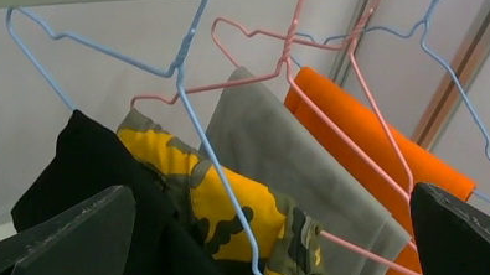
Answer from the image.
Q: Where does the yellow camouflage garment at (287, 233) sit, left or right, with respect to the gripper?
A: Right.
Q: How far must I push the gripper forward so the fingertips line up with the yellow camouflage garment? Write numbers in words.
A: Eleven centimetres.
